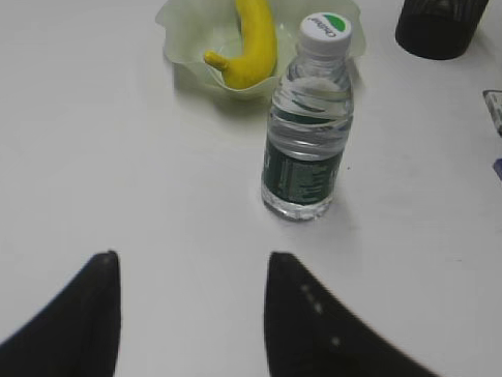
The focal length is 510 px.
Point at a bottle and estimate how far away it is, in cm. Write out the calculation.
Location: (304, 129)
Opposite edges: (270, 107), (351, 124)
Size in pixels = √((351 - 270)² + (124 - 107)²) = 83 px
Actual size ≈ 5.7 cm
Depth = focal length × actual size / size in pixels = 510 × 5.7 / 83 = 35.0 cm
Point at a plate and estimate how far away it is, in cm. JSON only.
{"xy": [190, 16], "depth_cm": 57.1}
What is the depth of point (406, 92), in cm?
52.0
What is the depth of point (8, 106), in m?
0.530
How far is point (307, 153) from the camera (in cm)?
35.4
